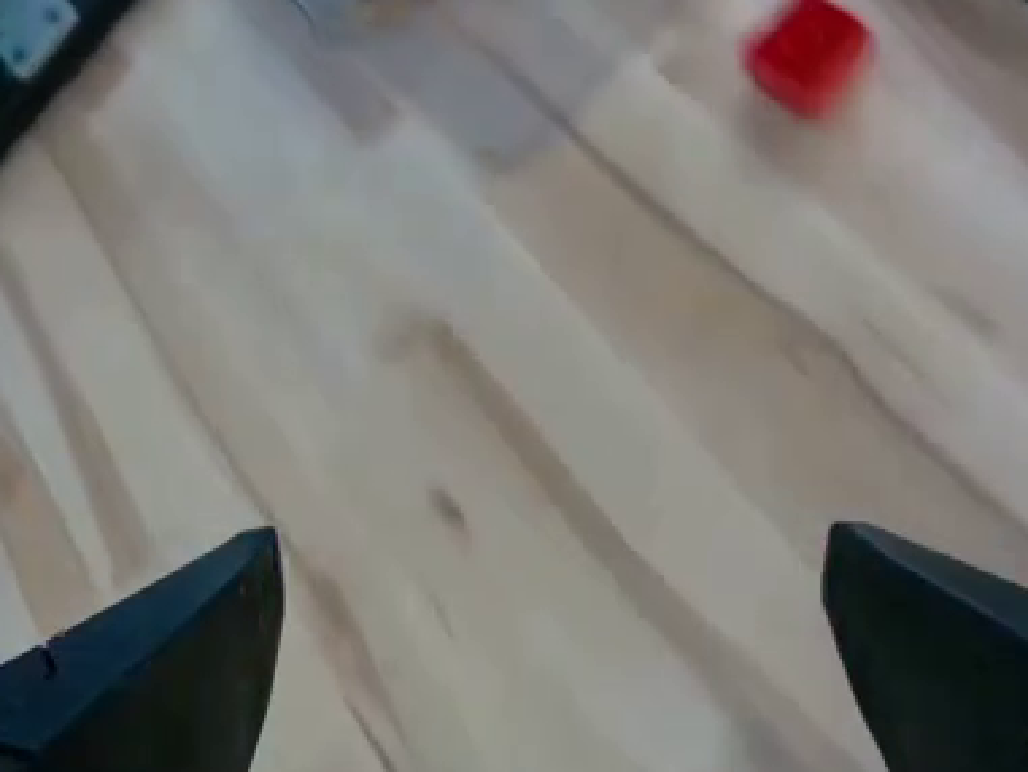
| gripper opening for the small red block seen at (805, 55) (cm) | 3.6 |
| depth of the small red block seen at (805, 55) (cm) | 30.6 |
